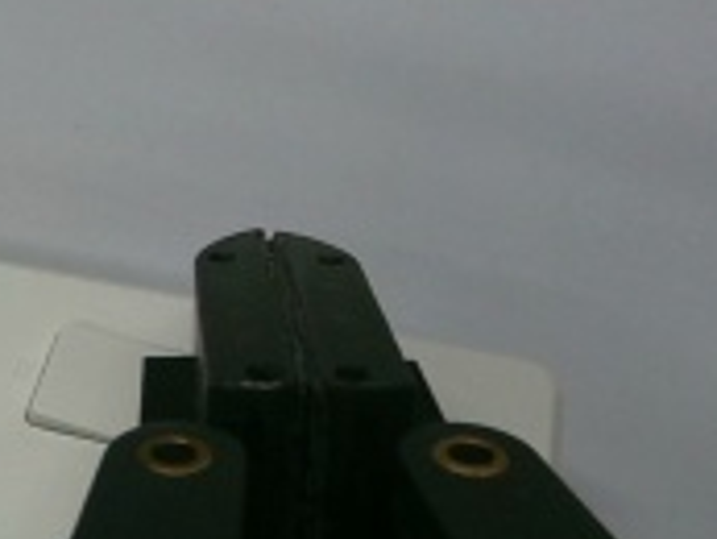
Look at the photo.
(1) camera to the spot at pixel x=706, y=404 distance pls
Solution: That's 14.1 cm.
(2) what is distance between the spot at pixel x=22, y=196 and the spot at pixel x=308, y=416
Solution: ~9.7 cm
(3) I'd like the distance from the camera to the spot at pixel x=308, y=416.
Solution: 7.9 cm from the camera.
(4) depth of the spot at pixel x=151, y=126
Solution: Maybe 16.4 cm.
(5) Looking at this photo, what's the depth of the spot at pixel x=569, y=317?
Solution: It's roughly 14.8 cm from the lens.
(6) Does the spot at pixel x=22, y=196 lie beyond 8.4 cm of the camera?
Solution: yep
